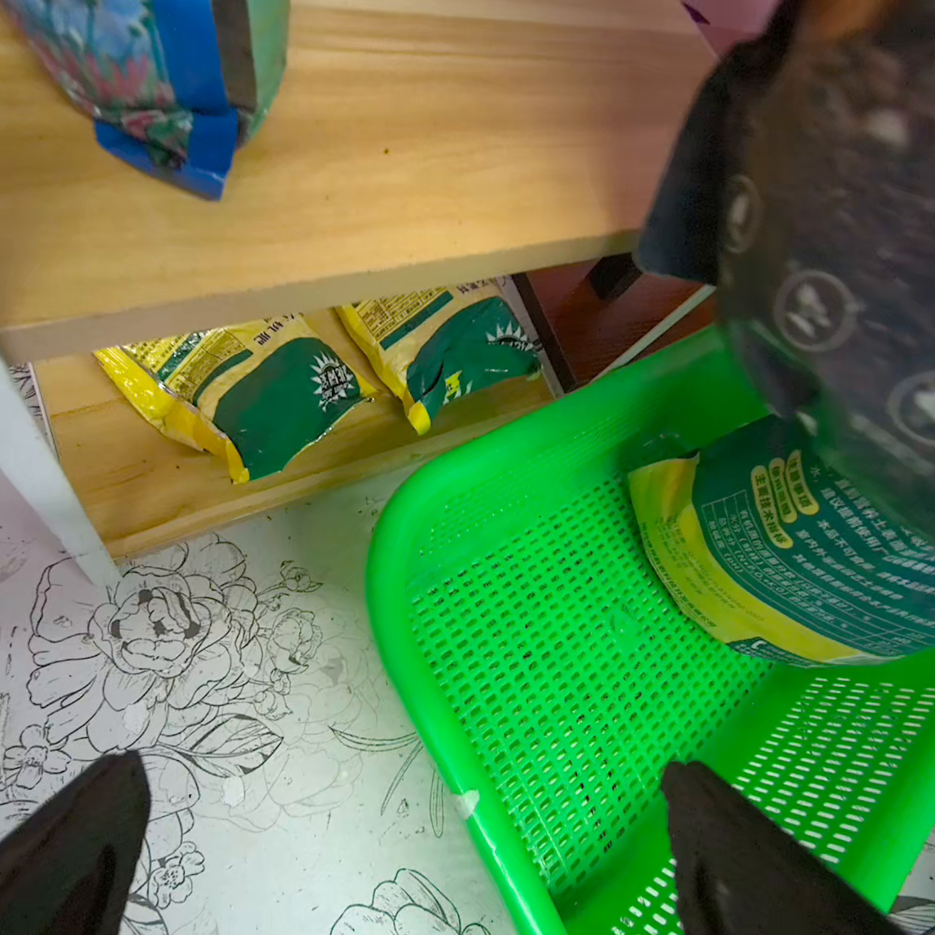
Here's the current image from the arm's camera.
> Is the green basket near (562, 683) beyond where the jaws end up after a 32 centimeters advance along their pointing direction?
No
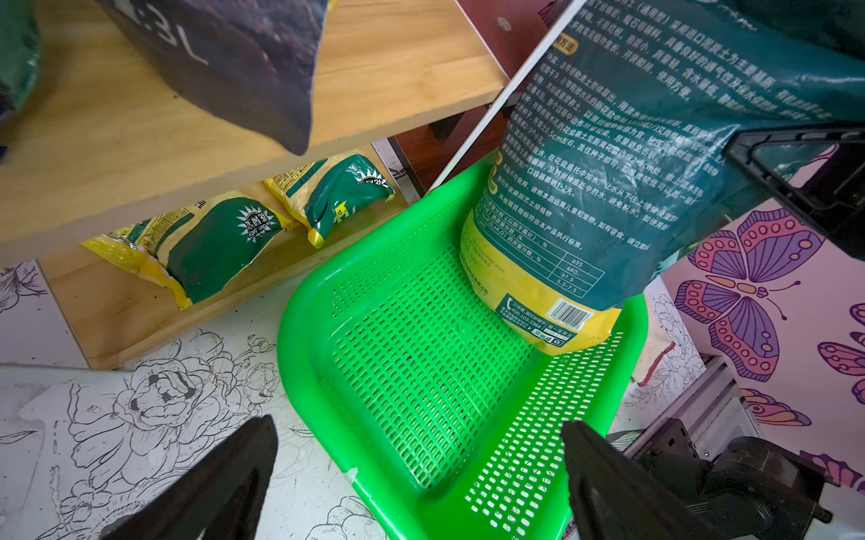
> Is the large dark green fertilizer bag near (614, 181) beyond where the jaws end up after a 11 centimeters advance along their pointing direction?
Yes
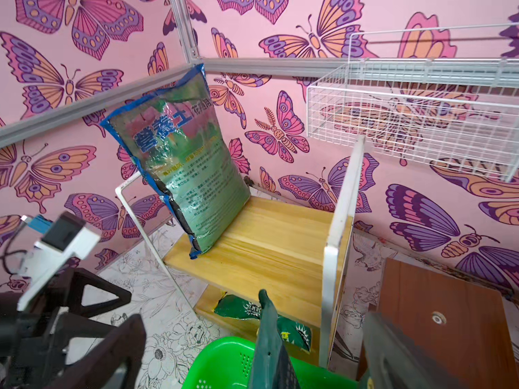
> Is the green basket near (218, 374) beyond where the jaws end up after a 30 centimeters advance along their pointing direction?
No
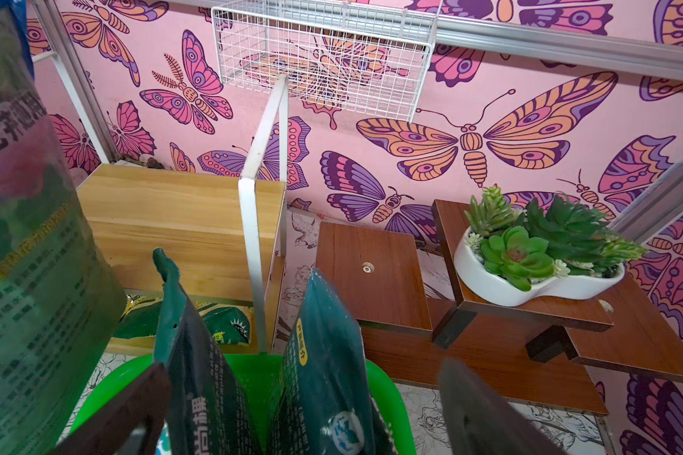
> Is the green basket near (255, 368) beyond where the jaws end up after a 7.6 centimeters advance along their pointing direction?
Yes
